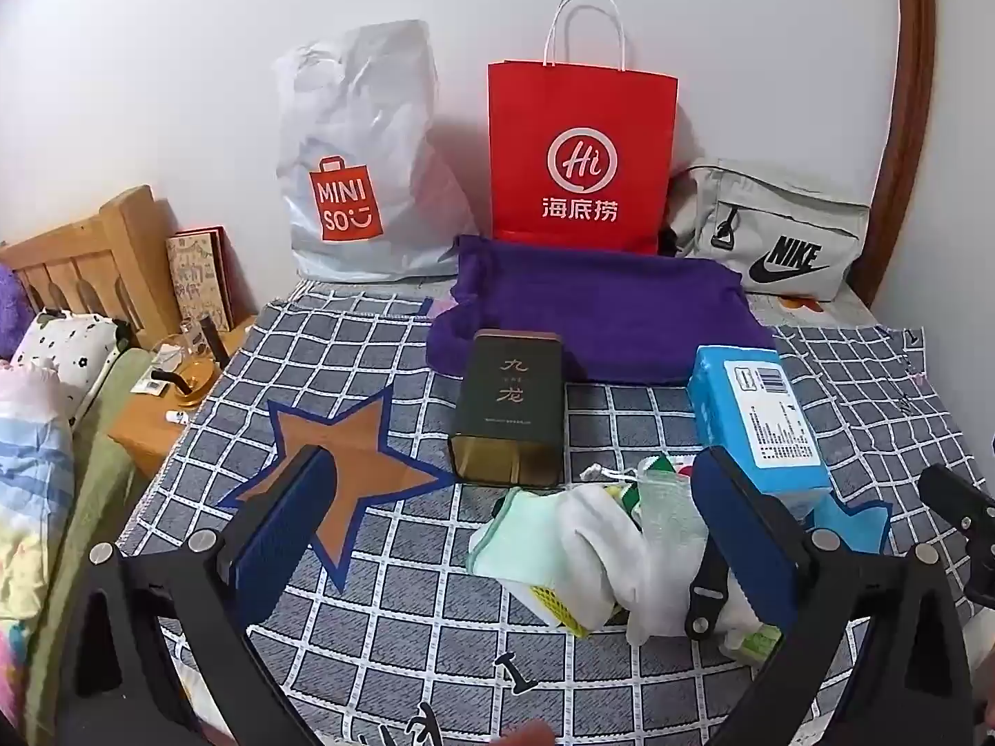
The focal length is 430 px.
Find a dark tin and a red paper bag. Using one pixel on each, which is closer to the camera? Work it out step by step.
Dark tin: at (512, 408), depth ≈ 29.8 cm
Red paper bag: at (583, 152), depth ≈ 47.9 cm
Depths: 29.8 < 47.9
Closer to the camera: dark tin
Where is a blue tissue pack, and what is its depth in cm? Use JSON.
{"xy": [757, 414], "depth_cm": 29.5}
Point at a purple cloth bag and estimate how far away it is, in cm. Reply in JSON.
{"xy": [590, 311], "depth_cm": 49.6}
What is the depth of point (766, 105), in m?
0.517
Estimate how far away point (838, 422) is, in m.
0.340
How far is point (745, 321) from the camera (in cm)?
44.3
